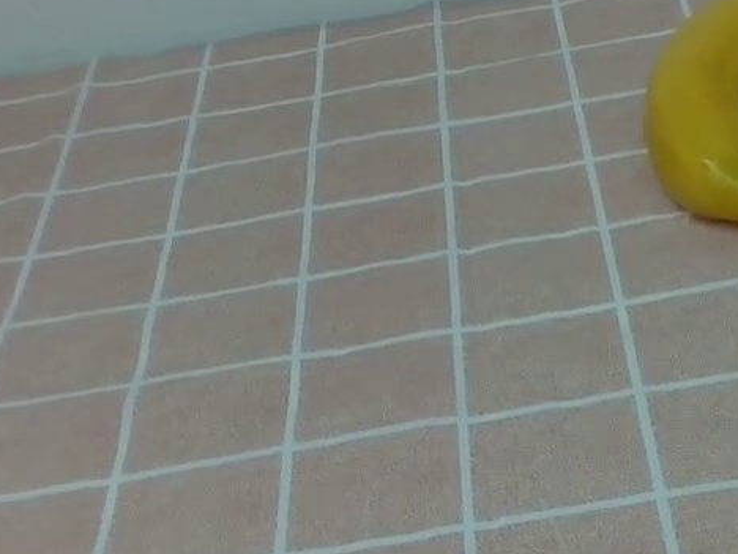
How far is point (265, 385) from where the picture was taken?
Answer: 39.9 cm
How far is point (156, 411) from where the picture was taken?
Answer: 40.0 cm
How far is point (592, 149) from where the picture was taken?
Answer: 46.6 cm
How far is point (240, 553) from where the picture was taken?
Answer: 34.8 cm
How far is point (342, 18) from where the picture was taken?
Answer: 58.9 cm
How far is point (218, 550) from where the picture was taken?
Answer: 35.0 cm
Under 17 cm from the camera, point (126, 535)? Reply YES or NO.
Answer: NO
